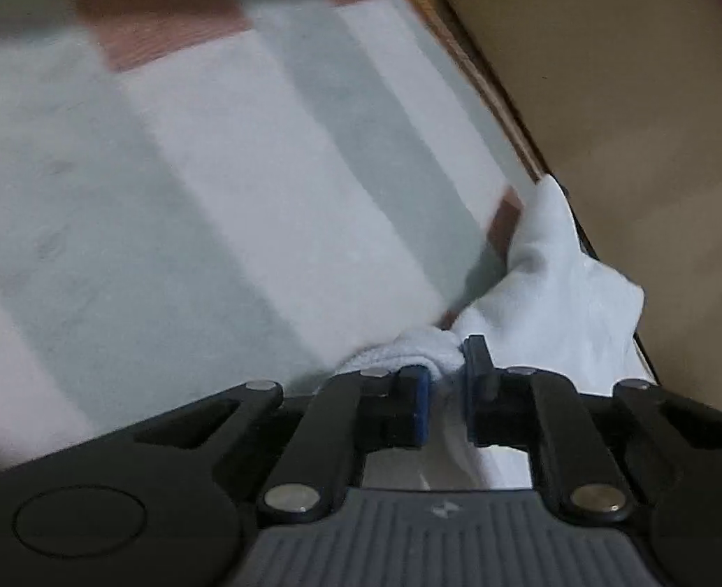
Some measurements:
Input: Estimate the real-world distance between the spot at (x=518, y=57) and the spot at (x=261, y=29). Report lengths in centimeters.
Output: 24
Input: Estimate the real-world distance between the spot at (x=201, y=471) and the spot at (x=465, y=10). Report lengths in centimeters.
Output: 38
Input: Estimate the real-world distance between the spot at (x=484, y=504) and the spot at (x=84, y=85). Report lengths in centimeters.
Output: 15
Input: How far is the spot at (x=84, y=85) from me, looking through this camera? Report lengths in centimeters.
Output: 13
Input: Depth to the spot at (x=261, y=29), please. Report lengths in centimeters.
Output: 19
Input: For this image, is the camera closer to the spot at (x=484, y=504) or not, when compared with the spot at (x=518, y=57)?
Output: yes
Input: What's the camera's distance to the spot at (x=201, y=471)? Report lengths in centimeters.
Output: 7
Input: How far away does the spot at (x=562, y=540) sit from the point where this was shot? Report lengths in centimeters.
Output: 5
